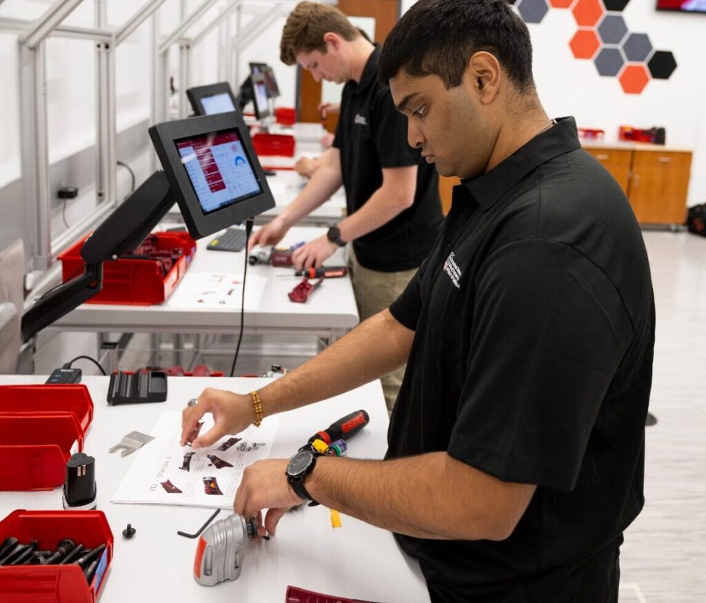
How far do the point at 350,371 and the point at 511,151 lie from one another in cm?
54

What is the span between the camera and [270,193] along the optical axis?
81.7 inches

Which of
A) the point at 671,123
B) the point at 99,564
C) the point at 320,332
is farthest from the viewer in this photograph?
the point at 671,123

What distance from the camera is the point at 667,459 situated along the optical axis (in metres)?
3.16

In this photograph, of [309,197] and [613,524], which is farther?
[309,197]

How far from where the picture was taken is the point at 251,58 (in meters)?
7.98

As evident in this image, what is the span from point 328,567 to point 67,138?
212 centimetres

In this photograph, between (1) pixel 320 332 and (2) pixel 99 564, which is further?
(1) pixel 320 332

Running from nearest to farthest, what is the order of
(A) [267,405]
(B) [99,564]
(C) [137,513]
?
1. (B) [99,564]
2. (C) [137,513]
3. (A) [267,405]

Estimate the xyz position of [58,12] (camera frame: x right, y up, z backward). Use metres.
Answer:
(-0.75, 0.73, -1.99)

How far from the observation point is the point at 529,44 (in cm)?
104

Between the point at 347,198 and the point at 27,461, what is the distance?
170 cm

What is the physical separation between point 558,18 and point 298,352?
4.94 m

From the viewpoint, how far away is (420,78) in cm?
102

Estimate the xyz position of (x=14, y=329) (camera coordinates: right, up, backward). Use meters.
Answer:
(-0.73, -0.06, -1.70)

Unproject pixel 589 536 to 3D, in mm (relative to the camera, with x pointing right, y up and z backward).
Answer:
(302, -301, -1003)

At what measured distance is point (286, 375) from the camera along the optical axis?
1.43 m

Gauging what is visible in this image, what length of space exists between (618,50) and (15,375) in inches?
276

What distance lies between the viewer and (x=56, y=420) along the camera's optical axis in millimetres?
1312

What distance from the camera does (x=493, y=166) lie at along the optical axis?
3.50 ft

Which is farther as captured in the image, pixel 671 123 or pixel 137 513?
pixel 671 123

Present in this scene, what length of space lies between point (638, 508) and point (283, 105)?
24.6 ft

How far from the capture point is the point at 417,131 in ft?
3.58
